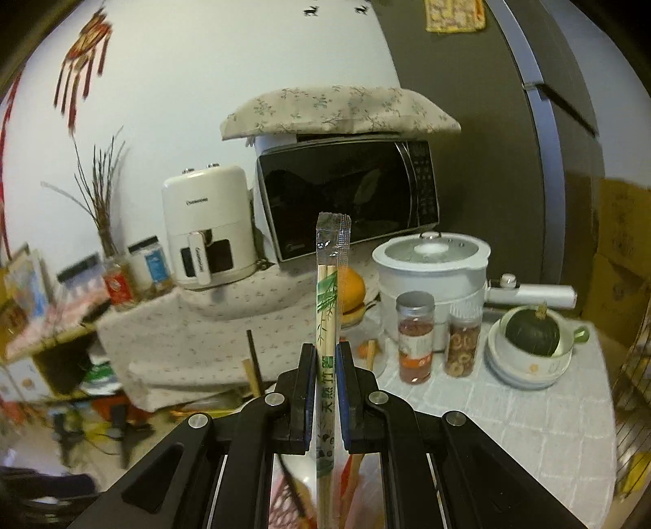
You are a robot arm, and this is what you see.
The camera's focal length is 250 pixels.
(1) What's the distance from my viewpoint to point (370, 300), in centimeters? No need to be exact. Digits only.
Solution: 66
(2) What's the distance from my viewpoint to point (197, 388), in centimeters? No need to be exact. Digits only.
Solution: 57
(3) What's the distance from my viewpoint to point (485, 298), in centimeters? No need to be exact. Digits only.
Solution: 41
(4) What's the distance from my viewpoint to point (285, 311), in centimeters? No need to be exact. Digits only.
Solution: 63
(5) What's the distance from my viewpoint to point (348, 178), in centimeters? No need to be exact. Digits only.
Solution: 53
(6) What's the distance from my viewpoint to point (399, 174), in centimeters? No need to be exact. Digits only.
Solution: 56
